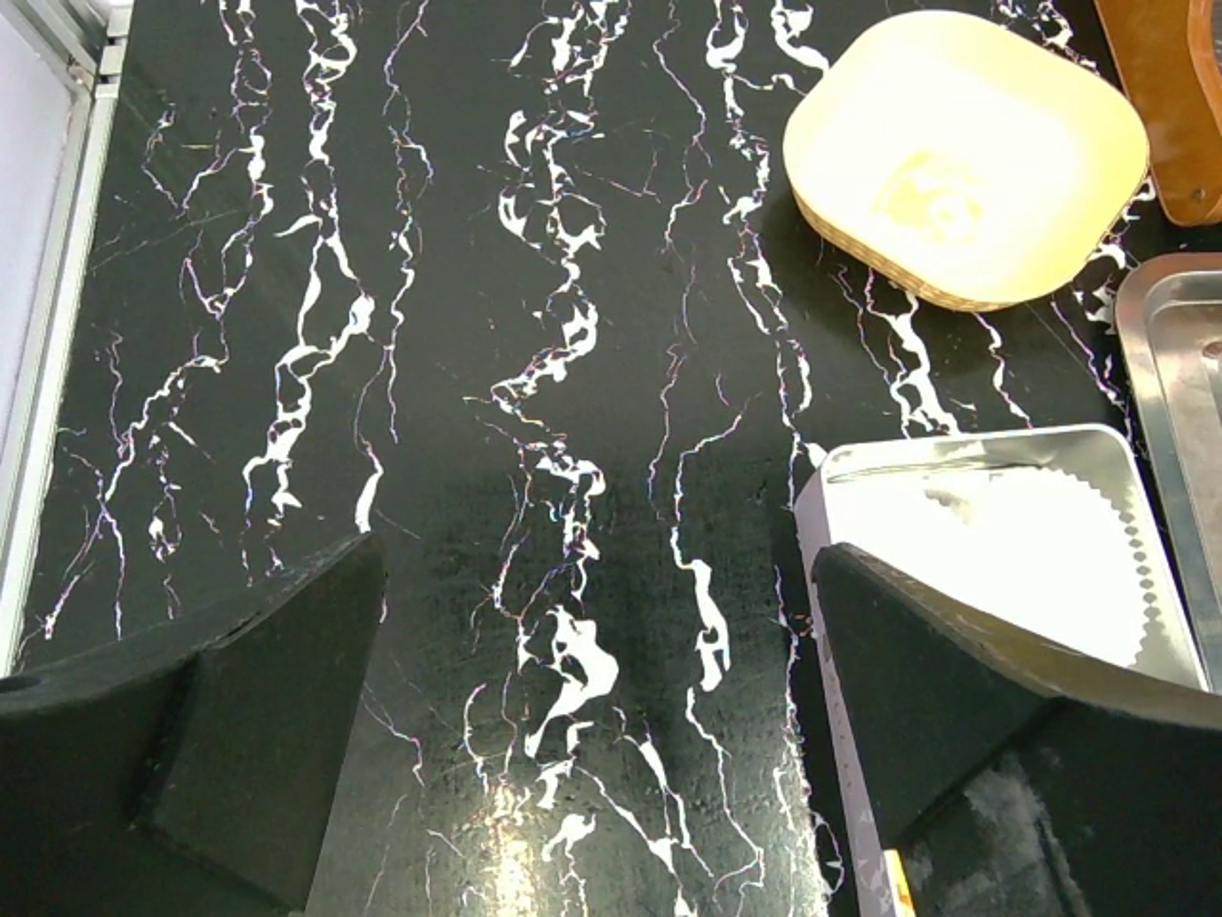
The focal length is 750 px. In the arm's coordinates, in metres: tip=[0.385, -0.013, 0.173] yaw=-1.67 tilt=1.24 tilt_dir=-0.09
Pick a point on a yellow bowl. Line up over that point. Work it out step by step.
Yellow bowl: at (961, 157)
Going straight down, the gripper lands at: (621, 660)
Offset right in the image ≈ 0.169 m
Offset up in the image ≈ 0.243 m
Image right, in the arm's axes = (cos(yaw), sin(yaw)) = (cos(-1.67), sin(-1.67)) = (-0.099, -0.995)
Image up, in the arm's axes = (-sin(yaw), cos(yaw)) = (0.995, -0.099)
Move = offset right × image right + offset up × image up = 0.169 × (-0.099, -0.995) + 0.243 × (0.995, -0.099) = (0.225, -0.192) m
Target = tip + move = (0.385, -0.013) + (0.225, -0.192) = (0.610, -0.205) m
Length of the move = √(0.225² + (-0.192)²) = 0.296 m
Already lined up (within 0.02 m)? 0.296 ≥ 0.02, so no
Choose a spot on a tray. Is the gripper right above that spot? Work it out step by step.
Tray: at (1169, 304)
Going straight down, the gripper lands at: (621, 660)
Offset right in the image ≈ 0.253 m
Offset up in the image ≈ 0.159 m
Image right, in the arm's axes = (cos(yaw), sin(yaw)) = (cos(-1.67), sin(-1.67)) = (-0.099, -0.995)
Image up, in the arm's axes = (-sin(yaw), cos(yaw)) = (0.995, -0.099)
Move = offset right × image right + offset up × image up = 0.253 × (-0.099, -0.995) + 0.159 × (0.995, -0.099) = (0.133, -0.267) m
Target = tip + move = (0.385, -0.013) + (0.133, -0.267) = (0.518, -0.280) m
Length of the move = √(0.133² + (-0.267)²) = 0.298 m
Lined up (within 0.02 m)? 0.298 ≥ 0.02, so no
